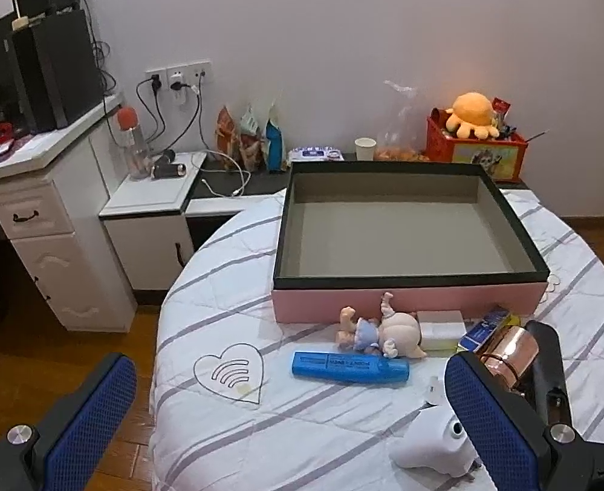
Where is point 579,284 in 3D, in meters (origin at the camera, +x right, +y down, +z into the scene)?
(0.351, 0.048, 0.373)

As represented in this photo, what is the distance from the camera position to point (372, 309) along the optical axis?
353mm

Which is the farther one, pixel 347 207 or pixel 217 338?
pixel 347 207

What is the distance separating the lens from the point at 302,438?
271 mm

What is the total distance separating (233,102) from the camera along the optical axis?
1.270 metres

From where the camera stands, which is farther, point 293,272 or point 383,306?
point 293,272

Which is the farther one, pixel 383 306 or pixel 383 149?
pixel 383 149

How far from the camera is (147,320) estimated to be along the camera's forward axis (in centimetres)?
132.3

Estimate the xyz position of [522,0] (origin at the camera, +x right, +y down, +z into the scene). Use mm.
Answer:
(819, -894, 969)

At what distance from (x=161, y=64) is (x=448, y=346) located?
130.4 centimetres

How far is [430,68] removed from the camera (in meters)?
1.170

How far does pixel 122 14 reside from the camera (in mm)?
1034

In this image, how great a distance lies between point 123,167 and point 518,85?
1553 millimetres

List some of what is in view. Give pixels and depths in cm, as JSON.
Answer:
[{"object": "blue marker", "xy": [351, 367], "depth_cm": 31.1}, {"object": "small doll", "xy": [381, 333], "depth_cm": 32.7}, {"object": "white plug", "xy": [435, 391], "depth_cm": 29.5}, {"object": "copper roll", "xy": [508, 354], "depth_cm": 27.3}, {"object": "striped white quilted cover", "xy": [297, 454], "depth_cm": 26.0}]

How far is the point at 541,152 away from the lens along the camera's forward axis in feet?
4.418

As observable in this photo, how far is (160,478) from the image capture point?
261 millimetres

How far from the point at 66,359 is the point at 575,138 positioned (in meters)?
2.312

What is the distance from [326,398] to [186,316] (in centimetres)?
17.3
